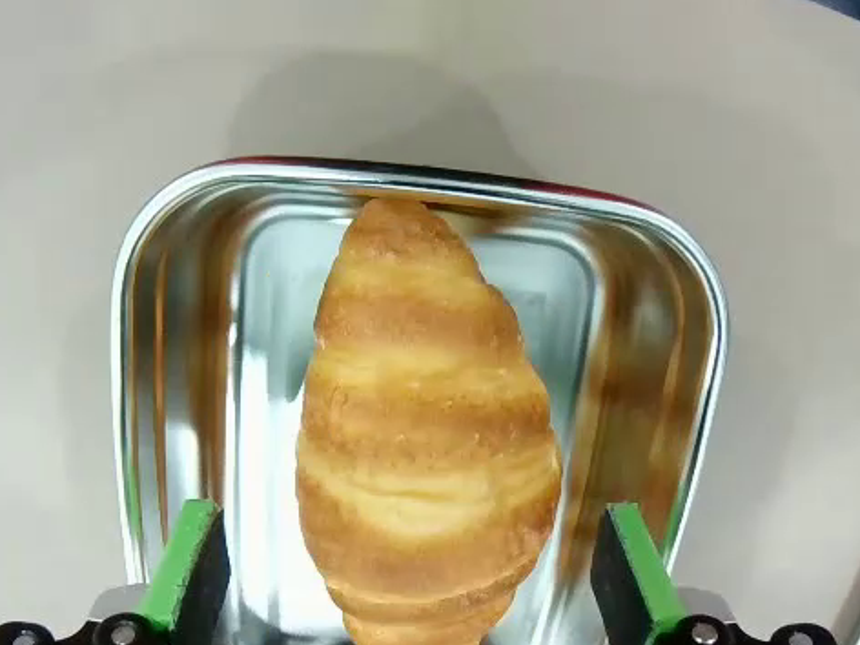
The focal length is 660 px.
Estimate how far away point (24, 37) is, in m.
0.161
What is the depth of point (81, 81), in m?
0.165
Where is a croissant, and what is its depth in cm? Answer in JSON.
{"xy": [429, 470], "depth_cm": 14.0}
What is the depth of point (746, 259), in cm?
17.9
